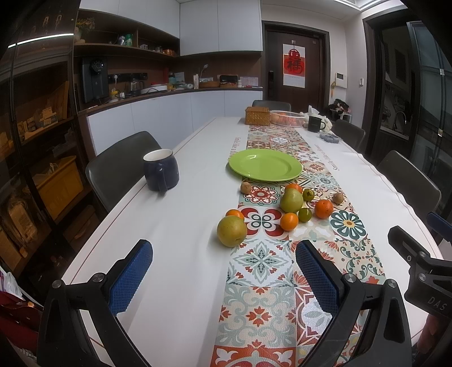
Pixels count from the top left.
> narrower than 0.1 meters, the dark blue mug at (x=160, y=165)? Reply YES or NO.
YES.
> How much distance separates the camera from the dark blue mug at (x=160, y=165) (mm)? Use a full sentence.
Looking through the camera, the dark blue mug at (x=160, y=165) is about 383 millimeters away.
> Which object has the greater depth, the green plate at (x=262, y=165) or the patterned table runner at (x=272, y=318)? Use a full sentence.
Looking at the green plate at (x=262, y=165) and the patterned table runner at (x=272, y=318), the one further back is the green plate.
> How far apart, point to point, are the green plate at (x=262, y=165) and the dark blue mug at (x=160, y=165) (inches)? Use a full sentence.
The actual distance between the green plate at (x=262, y=165) and the dark blue mug at (x=160, y=165) is close to 11.9 inches.
